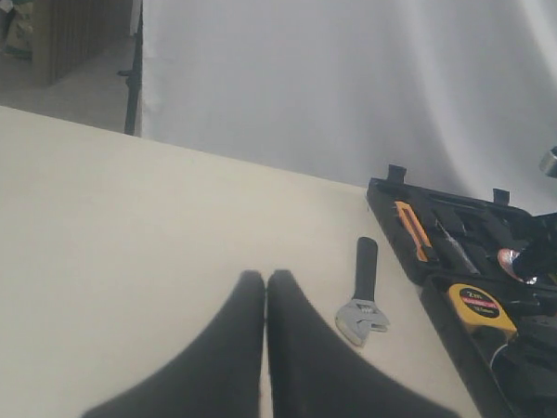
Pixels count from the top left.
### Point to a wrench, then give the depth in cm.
(364, 294), 42 centimetres

